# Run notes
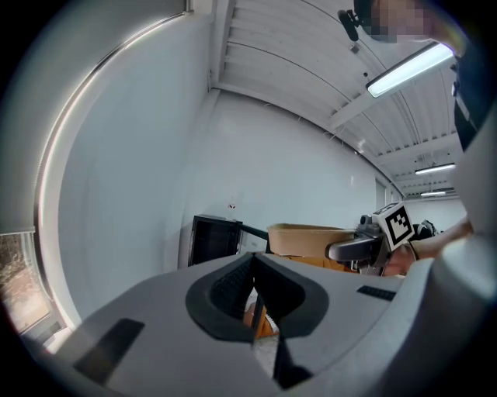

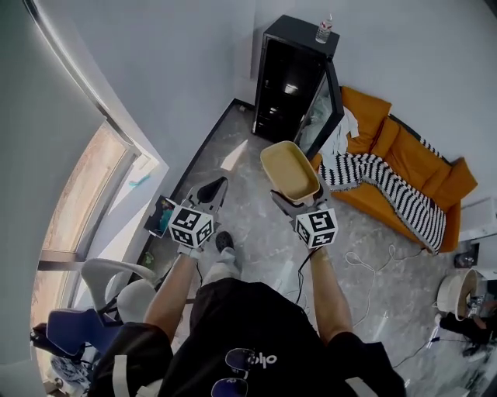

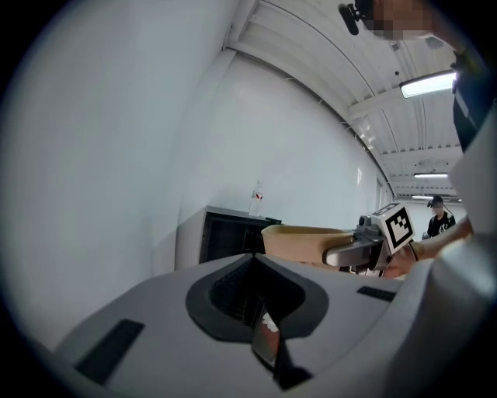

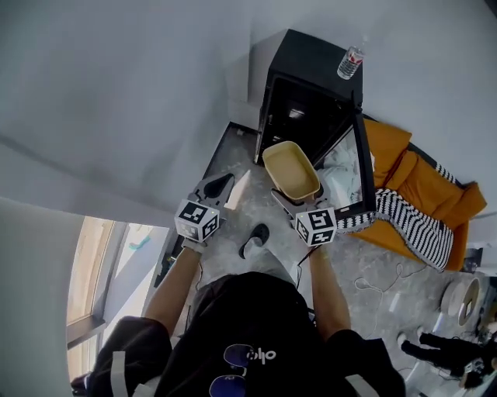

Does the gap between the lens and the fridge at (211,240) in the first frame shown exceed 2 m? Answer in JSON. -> {"value": false}
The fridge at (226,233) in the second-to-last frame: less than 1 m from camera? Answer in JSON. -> {"value": true}
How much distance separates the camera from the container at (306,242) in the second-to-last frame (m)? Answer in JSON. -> {"value_m": 0.17}
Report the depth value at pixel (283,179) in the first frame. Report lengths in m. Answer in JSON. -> {"value_m": 1.48}
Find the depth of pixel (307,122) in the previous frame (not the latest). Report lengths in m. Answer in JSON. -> {"value_m": 1.18}
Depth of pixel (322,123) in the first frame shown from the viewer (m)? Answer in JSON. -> {"value_m": 1.56}
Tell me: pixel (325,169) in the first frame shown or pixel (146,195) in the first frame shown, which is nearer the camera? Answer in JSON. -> {"value": "pixel (146,195) in the first frame shown"}
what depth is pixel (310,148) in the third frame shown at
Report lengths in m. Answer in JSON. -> {"value_m": 1.20}
